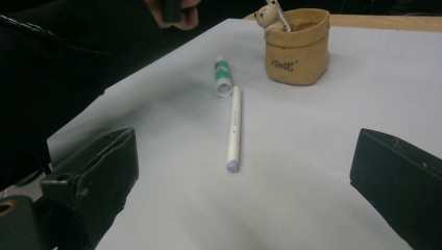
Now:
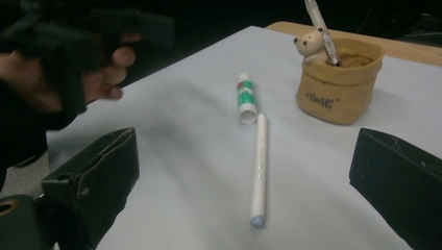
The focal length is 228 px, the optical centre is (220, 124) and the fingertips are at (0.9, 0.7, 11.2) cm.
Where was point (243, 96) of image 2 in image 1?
[219, 73]
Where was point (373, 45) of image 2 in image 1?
[322, 11]
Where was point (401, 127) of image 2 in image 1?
[358, 82]
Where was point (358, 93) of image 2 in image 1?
[312, 52]
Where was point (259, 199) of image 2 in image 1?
[233, 147]
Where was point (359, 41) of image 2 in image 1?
[310, 10]
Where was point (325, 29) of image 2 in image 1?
[277, 2]
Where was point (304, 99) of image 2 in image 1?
[271, 67]
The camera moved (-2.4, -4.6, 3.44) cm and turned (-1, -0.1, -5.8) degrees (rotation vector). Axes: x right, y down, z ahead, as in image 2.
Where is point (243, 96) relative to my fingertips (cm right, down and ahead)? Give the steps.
Same point in image 1: (219, 73)
Lens distortion: small
Corrected for the turn = (219, 73) rotated by (1, 0.1, 5.8) degrees = (225, 69)
Disparity in y = 69 - 96 = -27 px
Pixels from centre = 69 - 124 = -55 px
Depth = (focal length · move down - pixels from centre · move ahead) / disparity = (228 · (-4.6) - (-55) · 3.44) / (-27) = (-1048.8 - (-189.2)) / (-27) = -859.6 / (-27) = 31.8 cm
Right of the camera = (x - centre x) · depth / focal length = (243 - 220) · 31.8 / 228 = 3.2 cm
Down from the camera = (y - centre y) · depth / focal length = (96 - 124) · 31.8 / 228 = -3.9 cm
From the fingertips = (right, down, depth) - fingertips = (3.2, -3.9, 31.8) - (0.9, 0.7, 11.2) = (2.3, -4.6, 20.6) cm
Between the fingers? no
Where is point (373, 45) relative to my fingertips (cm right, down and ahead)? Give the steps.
Same point in image 1: (322, 11)
Lens distortion: small
Corrected for the turn = (322, 11) rotated by (1, 0.1, 5.8) degrees = (335, 17)
Disparity in x = 335 - 373 = -38 px
Pixels from centre = 335 - 220 = 115 px
Depth = (focal length · move right - pixels from centre · move ahead) / disparity = (228 · (-2.4) - 115 · 3.44) / (-38) = (-547.2 - 395.6) / (-38) = -942.8 / (-38) = 24.8 cm
Right of the camera ≈ 16.9 cm
Down from the camera ≈ -8.8 cm
From the fingertips = (right, down, depth) - fingertips = (16.9, -8.8, 24.8) - (0.9, 0.7, 11.2) = (16.0, -9.5, 13.6) cm
Between the fingers? no
